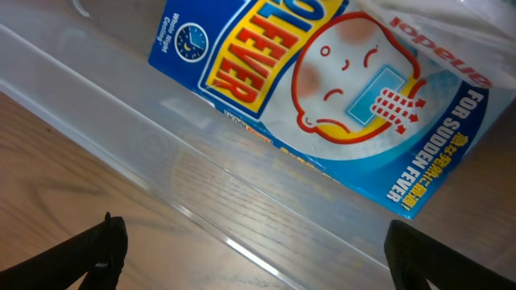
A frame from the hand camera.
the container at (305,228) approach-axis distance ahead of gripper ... 0.07 meters.
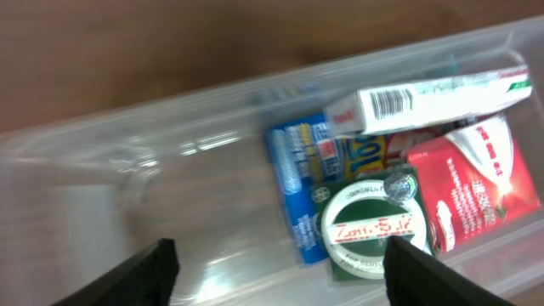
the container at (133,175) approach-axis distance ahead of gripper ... 0.11 meters.
